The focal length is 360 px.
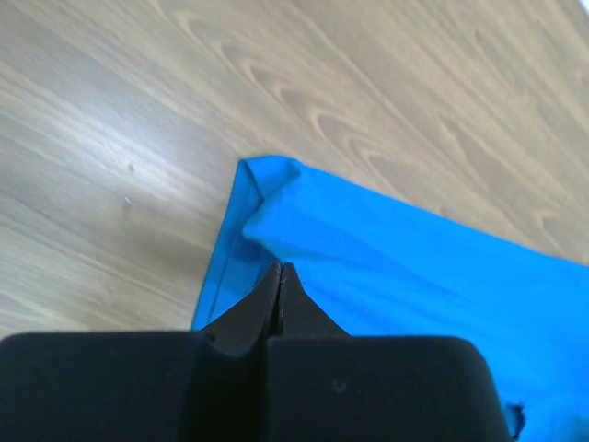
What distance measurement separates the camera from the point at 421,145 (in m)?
0.329

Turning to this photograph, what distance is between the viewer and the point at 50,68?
212 mm

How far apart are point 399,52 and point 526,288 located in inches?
11.53

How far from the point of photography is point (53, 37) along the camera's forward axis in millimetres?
212

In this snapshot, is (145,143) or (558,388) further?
(558,388)

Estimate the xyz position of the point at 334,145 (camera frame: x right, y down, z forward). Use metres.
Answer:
(0.031, -0.065, 0.293)

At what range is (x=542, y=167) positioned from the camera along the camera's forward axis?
1.314 ft

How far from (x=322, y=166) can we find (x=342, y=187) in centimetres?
2.5

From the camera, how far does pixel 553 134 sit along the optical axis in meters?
0.405

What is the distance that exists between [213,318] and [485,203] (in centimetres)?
29.0

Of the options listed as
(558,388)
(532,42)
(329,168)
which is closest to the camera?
(329,168)

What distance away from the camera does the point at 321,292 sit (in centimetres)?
29.6

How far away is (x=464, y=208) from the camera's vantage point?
0.356m

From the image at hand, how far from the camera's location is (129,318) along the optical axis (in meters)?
0.241

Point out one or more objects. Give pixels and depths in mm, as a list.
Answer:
- cloth [415,276]: 334 mm

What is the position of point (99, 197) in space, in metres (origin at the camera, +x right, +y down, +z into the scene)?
(-0.126, -0.018, 0.228)

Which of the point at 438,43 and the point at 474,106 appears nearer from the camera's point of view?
the point at 438,43

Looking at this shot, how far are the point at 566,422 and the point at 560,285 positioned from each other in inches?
7.18
